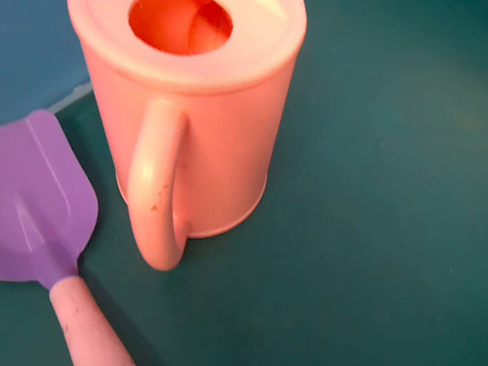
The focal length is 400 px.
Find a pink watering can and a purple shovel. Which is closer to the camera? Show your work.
Pink watering can: at (189, 99), depth ≈ 14.6 cm
Purple shovel: at (10, 199), depth ≈ 21.9 cm
Compare the depths: 14.6 < 21.9
Answer: pink watering can
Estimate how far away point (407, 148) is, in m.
0.299
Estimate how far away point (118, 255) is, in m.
0.222
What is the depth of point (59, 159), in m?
0.229
